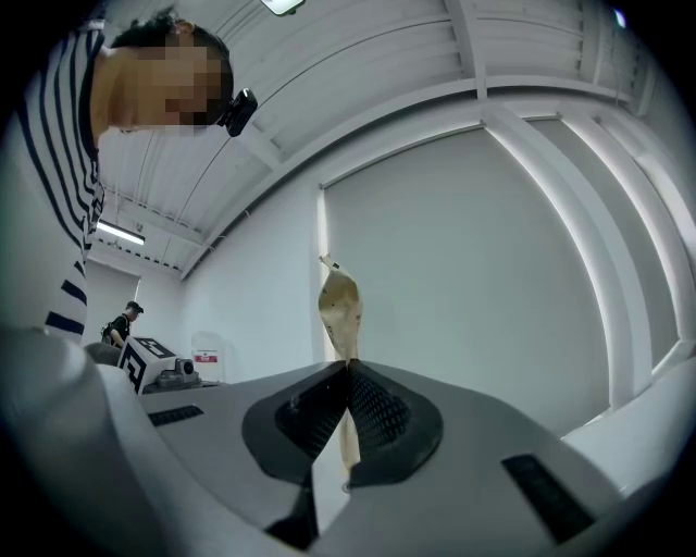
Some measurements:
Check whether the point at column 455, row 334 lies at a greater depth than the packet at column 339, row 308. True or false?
True

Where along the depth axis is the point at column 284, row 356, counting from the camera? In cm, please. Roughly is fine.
Maybe 85 cm.

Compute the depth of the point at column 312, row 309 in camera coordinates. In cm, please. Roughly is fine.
About 86 cm.

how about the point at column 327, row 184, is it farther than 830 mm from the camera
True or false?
True

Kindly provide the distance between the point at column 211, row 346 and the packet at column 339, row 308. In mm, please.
Around 1533 mm, point to point.

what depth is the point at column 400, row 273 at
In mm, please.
855 mm, roughly.

